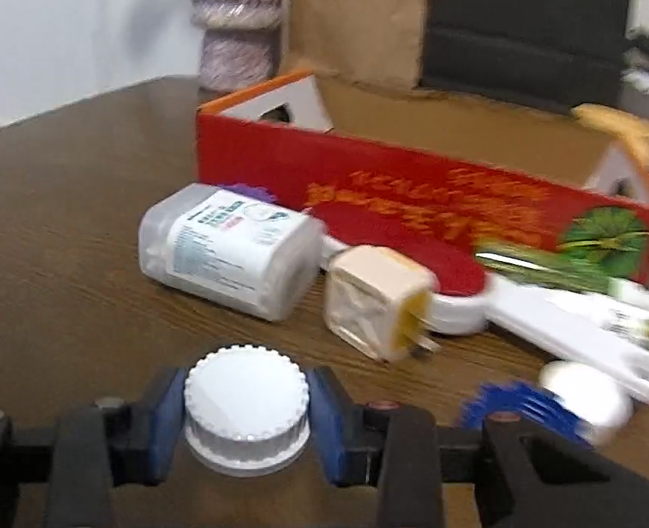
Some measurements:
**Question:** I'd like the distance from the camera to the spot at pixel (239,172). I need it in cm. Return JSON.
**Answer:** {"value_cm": 38.5}

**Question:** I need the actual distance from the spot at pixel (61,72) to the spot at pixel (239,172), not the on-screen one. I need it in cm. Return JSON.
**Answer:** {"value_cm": 83.1}

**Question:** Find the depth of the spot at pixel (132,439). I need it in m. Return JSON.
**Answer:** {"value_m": 0.091}

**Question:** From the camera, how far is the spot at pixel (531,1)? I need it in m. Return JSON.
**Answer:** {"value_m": 0.583}

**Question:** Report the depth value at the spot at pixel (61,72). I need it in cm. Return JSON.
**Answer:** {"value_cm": 99.1}

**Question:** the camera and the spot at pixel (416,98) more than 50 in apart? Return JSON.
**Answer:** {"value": false}

